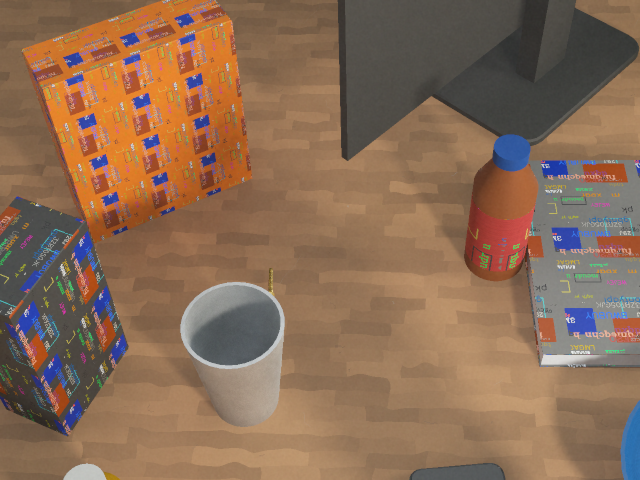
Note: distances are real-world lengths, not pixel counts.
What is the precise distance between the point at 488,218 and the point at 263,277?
0.716ft

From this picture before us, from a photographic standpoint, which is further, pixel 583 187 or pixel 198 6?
pixel 583 187

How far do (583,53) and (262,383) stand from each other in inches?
22.17

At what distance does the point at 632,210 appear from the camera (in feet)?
3.055

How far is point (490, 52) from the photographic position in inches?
43.12

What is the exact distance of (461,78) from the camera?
1070 mm

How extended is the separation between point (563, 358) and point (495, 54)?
396mm

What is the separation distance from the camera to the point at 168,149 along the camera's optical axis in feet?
3.001

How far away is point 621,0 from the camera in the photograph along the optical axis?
1.160 m

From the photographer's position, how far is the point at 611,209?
3.061 ft

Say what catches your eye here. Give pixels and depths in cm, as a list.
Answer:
- cup (236,339): 82.5 cm
- box (53,317): 74.2 cm

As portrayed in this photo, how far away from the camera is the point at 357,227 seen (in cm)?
95.7

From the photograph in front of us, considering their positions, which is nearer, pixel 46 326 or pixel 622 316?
pixel 46 326

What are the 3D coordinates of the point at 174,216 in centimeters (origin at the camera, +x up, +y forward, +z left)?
(2.3, 97.3, 14.4)

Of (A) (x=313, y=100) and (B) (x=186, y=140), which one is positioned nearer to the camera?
(B) (x=186, y=140)

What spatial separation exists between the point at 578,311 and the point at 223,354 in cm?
31.1

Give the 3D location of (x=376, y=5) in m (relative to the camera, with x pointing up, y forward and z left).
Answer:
(0.192, 0.805, -0.046)

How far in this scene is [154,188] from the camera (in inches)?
37.07
